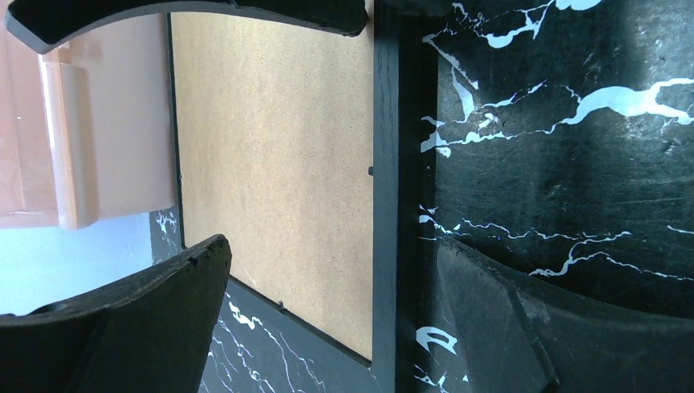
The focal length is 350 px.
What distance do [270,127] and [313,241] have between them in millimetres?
82

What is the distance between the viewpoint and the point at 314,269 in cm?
22.2

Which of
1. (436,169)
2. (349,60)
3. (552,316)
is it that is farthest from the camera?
(349,60)

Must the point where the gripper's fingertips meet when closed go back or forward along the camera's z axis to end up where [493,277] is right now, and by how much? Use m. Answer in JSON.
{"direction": "back", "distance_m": 0.050}

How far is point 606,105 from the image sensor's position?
0.103 meters

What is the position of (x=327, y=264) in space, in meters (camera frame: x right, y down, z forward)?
(-0.008, 0.038, 0.210)

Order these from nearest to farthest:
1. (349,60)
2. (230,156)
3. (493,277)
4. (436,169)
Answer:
(493,277) < (436,169) < (349,60) < (230,156)

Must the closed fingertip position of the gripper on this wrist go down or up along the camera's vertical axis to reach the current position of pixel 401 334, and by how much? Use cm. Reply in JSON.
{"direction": "down", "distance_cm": 4.5}

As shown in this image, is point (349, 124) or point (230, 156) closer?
point (349, 124)

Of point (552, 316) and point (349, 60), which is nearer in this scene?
point (552, 316)

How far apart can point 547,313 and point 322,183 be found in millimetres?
142

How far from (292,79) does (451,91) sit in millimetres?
104

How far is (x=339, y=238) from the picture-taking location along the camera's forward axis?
0.198m

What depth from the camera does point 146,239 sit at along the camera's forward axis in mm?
617

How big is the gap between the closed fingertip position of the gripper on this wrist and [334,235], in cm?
5.2

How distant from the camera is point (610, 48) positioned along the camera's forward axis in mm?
101

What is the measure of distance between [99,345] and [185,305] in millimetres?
37

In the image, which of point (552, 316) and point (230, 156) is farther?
point (230, 156)

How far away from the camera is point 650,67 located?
0.095 metres

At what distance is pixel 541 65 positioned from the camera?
116 millimetres

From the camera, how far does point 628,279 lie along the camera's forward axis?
0.339ft

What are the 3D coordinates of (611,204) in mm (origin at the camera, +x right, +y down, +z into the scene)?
(81, 1, 105)

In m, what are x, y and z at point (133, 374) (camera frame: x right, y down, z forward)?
(-0.047, 0.040, 0.080)

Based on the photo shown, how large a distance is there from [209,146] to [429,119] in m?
0.240

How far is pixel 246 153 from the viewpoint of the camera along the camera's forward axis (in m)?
0.269

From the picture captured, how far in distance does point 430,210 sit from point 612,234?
0.066m

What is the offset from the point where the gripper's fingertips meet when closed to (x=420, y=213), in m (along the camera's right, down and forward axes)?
(0.038, -0.012, 0.010)
